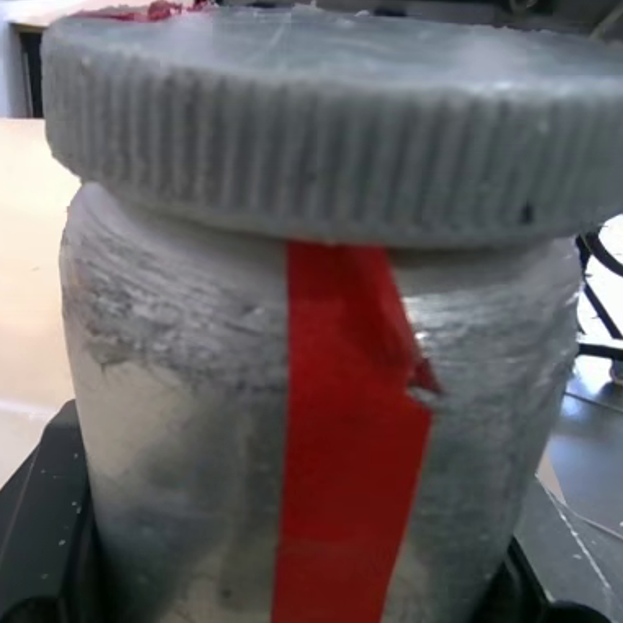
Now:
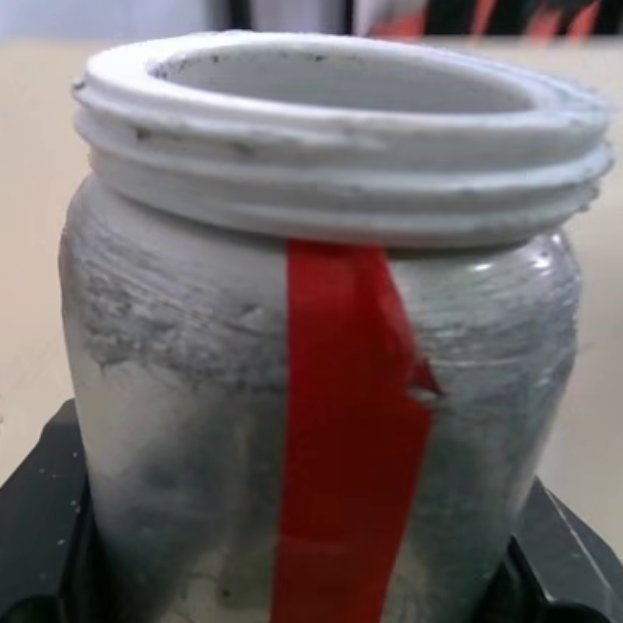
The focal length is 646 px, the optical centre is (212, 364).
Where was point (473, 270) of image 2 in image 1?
moved
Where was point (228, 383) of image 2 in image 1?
moved
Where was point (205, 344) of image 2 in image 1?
moved
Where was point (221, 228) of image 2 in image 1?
moved
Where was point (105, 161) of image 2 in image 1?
moved
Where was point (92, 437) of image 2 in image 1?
on the gripper
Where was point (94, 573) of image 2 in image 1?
on the gripper
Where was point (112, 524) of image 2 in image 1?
on the gripper
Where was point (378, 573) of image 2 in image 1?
on the gripper
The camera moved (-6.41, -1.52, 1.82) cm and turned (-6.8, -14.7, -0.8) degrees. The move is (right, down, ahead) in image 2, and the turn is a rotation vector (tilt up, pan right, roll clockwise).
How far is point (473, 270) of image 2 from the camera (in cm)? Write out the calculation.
Same point in image 1: it moved, so can't triangulate
Estimated depth ≈ 5.5 cm
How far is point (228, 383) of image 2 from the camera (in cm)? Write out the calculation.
Same point in image 1: it moved, so can't triangulate
Estimated depth ≈ 5.3 cm
